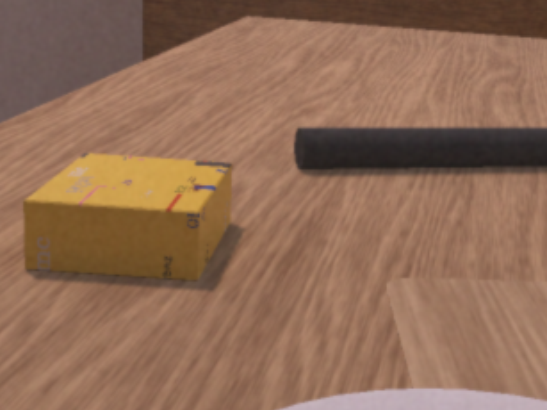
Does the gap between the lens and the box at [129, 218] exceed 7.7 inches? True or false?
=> true
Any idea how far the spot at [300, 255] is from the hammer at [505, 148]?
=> 8.9 inches
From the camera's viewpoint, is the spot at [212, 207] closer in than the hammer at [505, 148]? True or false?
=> true
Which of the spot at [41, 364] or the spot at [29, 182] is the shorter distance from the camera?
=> the spot at [41, 364]
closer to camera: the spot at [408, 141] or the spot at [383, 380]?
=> the spot at [383, 380]
